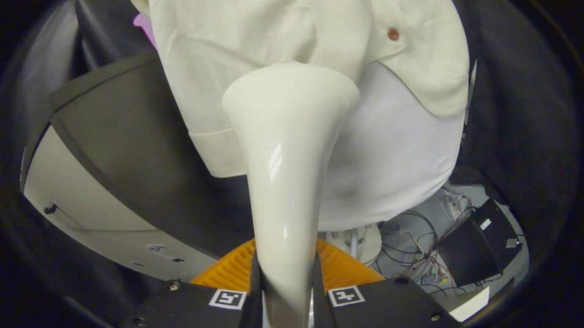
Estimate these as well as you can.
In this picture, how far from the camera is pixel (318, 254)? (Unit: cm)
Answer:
11.4 centimeters.
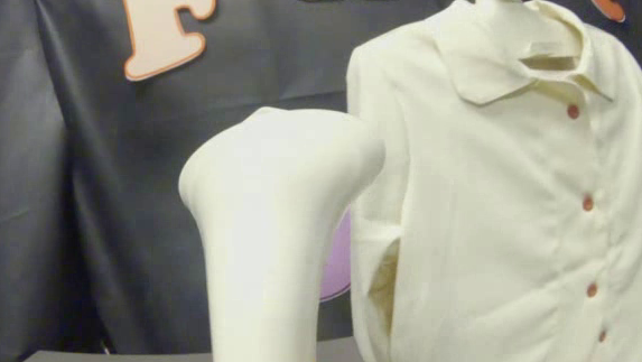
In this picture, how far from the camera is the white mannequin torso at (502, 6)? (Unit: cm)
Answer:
31.0 centimeters.
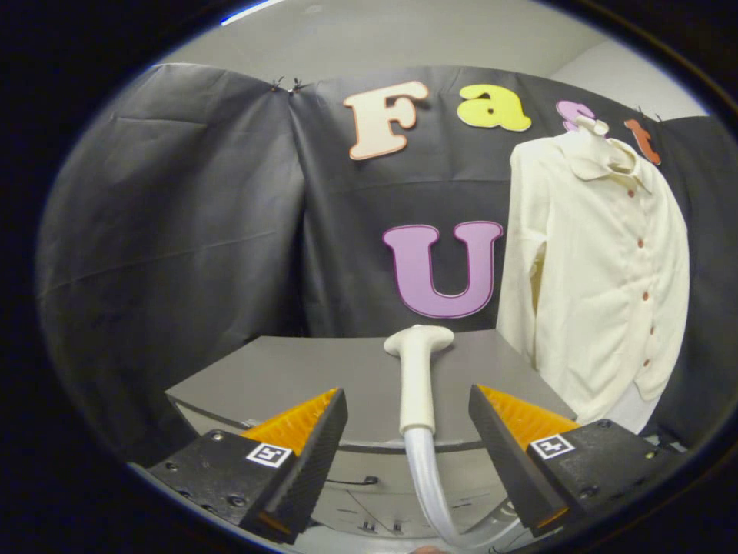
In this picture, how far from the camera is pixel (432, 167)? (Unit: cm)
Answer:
60.7 centimeters.
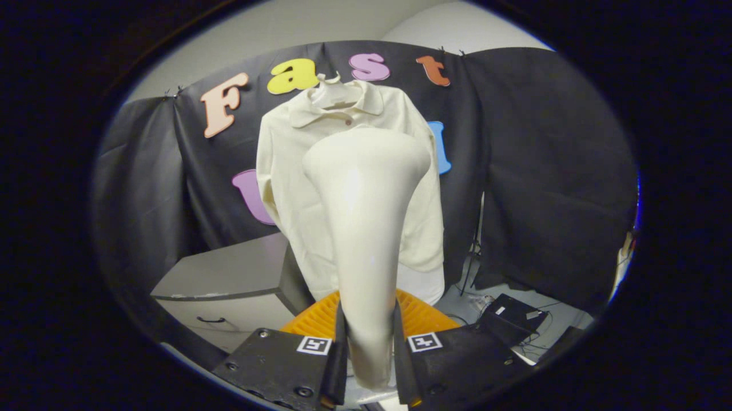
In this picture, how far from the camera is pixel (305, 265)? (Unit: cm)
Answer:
40.4 centimeters.
